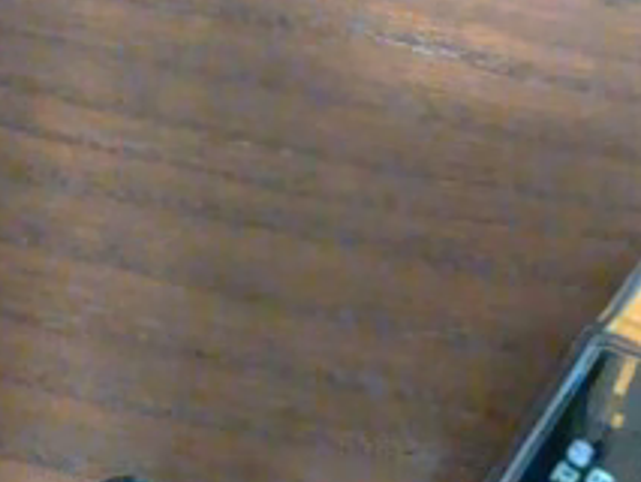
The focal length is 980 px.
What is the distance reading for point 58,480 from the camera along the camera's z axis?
121 mm

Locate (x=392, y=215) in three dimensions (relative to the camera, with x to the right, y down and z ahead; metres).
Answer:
(0.009, -0.003, 0.116)

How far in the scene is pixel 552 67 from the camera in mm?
114

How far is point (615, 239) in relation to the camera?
11.2 centimetres

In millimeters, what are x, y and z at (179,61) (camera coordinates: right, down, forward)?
(-16, -21, 120)

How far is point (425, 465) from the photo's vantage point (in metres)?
0.12

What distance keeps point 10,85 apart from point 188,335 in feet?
0.12

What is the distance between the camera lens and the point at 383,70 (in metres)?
0.12

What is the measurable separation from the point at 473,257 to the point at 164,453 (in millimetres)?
43

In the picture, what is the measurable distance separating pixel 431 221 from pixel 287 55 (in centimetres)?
2.6

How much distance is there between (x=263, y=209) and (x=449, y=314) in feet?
0.08

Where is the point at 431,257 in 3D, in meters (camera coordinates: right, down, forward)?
(0.014, 0.002, 0.115)

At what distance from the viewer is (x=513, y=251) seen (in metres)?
0.11

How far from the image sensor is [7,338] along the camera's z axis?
0.12 metres

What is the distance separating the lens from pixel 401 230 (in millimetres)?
116

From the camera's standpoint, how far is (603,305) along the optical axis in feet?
0.37
